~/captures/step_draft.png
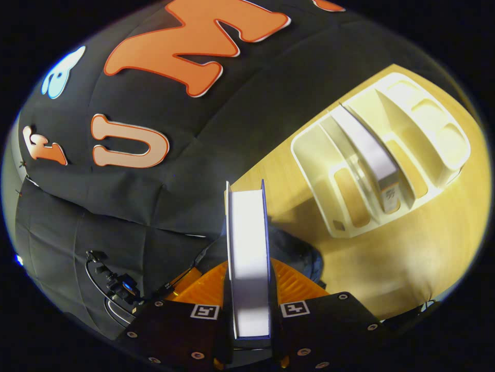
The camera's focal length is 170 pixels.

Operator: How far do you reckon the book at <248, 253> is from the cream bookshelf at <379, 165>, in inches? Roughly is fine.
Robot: 7
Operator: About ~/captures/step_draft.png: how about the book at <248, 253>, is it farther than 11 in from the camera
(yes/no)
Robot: No
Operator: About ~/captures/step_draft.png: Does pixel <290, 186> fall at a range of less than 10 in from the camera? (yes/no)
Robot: No
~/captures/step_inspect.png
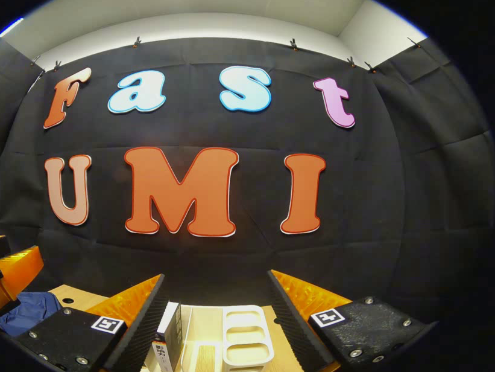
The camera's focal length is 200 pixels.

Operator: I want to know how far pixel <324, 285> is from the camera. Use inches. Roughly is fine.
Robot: 26
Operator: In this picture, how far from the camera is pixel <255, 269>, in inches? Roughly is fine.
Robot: 24
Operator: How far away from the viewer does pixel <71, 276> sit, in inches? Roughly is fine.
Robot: 19
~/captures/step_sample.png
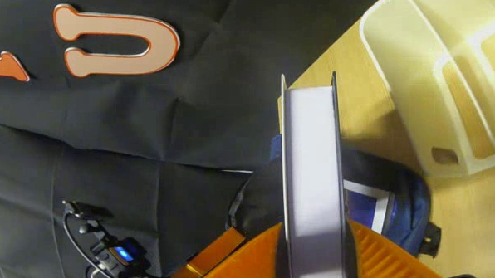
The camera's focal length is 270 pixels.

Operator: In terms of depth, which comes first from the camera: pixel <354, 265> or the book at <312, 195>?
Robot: pixel <354, 265>
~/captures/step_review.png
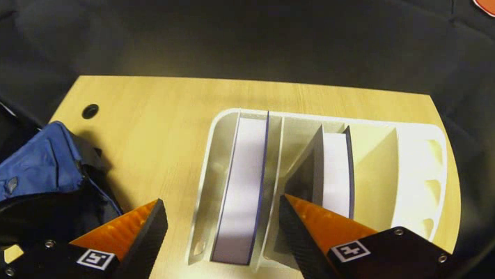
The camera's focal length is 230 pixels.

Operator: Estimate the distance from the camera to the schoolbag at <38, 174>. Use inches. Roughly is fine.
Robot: 11
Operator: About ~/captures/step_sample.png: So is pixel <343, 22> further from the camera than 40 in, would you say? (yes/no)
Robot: No
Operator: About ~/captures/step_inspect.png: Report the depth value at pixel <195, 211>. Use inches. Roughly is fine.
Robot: 22
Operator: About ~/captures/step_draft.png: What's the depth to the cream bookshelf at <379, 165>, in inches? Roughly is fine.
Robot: 6
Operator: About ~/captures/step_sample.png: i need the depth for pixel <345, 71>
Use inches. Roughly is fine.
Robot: 23
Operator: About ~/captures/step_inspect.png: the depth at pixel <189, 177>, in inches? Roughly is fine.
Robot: 22
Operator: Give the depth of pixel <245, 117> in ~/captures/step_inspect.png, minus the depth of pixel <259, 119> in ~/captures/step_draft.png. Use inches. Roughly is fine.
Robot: 4
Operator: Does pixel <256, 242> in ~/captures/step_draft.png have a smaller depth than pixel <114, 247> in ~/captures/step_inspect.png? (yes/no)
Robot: Yes
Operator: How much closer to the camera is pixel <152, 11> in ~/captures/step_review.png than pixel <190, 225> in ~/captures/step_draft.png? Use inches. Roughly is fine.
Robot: 22
